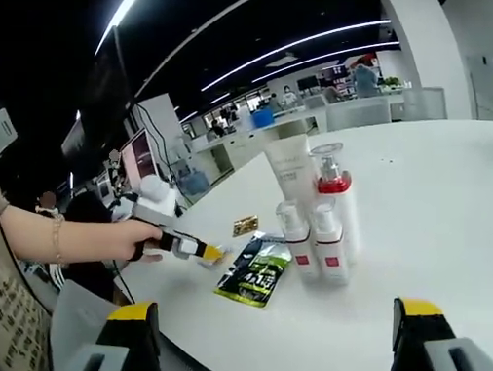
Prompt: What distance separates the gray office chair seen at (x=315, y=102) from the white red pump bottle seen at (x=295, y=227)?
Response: 140.2 inches

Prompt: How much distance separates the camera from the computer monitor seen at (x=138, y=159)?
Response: 27.1 inches

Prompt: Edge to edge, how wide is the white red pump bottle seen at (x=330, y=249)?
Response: 1.2 inches

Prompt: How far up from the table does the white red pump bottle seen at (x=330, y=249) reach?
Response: 4.7 inches

